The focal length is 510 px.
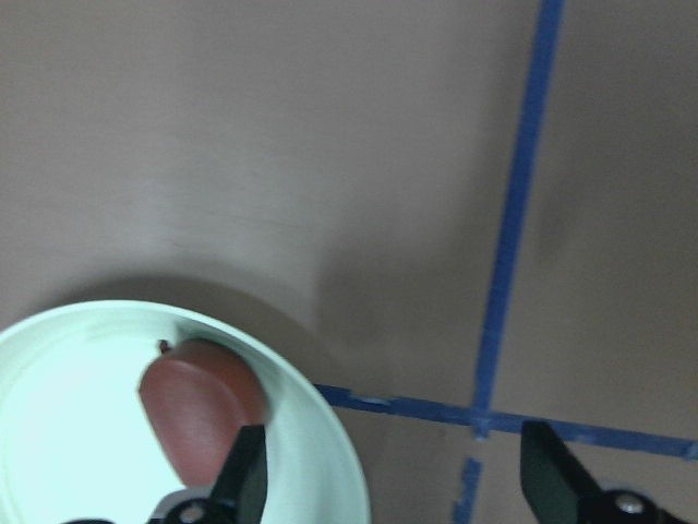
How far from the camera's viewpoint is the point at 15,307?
0.24 meters

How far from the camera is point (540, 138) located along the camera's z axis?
0.721ft

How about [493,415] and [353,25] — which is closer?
[353,25]

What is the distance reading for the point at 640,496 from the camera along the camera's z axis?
106 mm

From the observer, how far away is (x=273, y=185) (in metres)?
0.23

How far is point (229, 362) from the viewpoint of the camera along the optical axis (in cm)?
21.6

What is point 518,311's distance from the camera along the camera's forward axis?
0.23 meters

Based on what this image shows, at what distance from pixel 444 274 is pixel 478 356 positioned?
43 millimetres

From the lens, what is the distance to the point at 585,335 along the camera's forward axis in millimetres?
237

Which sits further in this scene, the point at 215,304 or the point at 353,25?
the point at 215,304

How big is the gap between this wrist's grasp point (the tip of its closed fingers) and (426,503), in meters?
0.12

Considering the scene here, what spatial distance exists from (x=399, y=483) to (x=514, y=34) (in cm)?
21.5

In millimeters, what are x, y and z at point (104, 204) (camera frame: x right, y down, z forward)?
(-112, -27, 228)

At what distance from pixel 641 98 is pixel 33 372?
0.981 ft

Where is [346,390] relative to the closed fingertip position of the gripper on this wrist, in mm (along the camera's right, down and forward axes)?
(-15, 3, 84)

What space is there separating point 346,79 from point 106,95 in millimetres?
104

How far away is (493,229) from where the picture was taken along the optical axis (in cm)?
22.8

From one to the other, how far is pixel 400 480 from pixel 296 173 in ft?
0.52

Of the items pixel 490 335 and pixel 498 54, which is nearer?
pixel 498 54

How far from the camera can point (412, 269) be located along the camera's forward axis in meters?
0.23

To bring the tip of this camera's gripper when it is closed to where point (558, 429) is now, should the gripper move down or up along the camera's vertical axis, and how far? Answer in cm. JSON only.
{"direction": "down", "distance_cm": 2.3}

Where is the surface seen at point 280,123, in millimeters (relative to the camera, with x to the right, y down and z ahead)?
(-31, -61, 220)

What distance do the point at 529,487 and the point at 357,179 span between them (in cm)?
13.8

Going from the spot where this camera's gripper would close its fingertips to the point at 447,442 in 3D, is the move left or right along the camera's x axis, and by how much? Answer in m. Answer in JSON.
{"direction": "right", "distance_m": 0.035}

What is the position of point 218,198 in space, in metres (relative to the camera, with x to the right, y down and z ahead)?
(-0.060, -0.030, 0.227)
